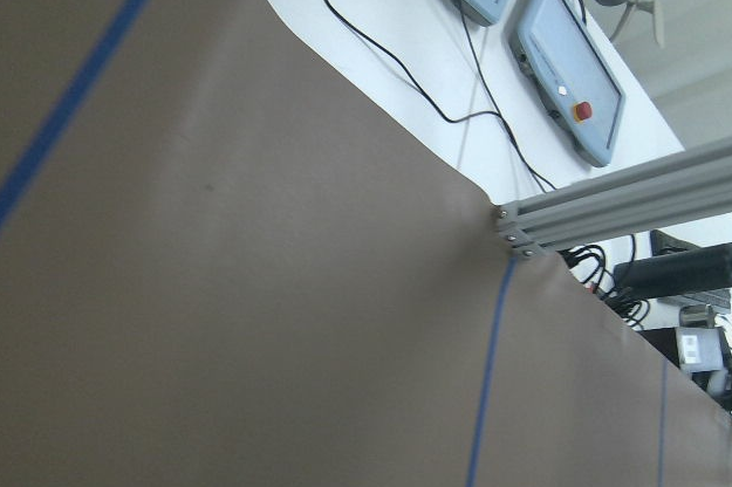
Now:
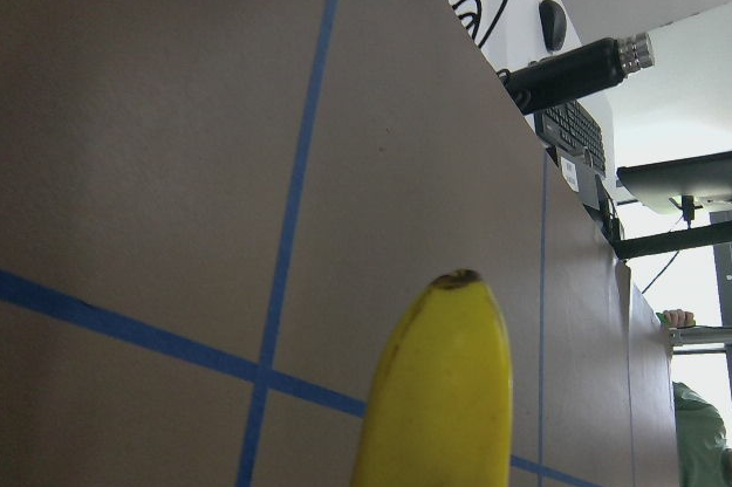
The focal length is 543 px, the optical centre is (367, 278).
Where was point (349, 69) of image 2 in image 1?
[504, 390]
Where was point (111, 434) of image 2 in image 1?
out of view
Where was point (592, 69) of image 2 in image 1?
[711, 272]
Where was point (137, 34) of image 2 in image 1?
[382, 450]
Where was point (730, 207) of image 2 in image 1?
out of view
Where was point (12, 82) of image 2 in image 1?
out of view
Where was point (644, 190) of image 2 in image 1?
out of view
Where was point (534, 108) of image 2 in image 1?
[655, 295]
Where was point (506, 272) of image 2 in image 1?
out of view
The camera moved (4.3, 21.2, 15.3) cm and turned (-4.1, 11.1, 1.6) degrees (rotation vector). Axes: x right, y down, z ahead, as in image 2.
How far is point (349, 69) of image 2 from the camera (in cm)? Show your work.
Same point in image 1: (504, 390)
Lens distortion: small
Without the rotation = (504, 390) rotated by (4.1, -11.1, -1.6) degrees = (397, 345)
Disparity in y = 345 − 69 = 276 px
Pixels from centre = 345 − 278 = 67 px
Depth = (focal length × move down − pixels from centre × move ahead) ÷ disparity = (543 × 21.2 − 67 × 15.3) ÷ 276 = (11511.6 − 1025.1) ÷ 276 = 10486.5 ÷ 276 = 38.0 cm
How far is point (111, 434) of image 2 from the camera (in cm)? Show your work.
Same point in image 1: out of view, so can't triangulate
Estimated depth ≈ 22.2 cm
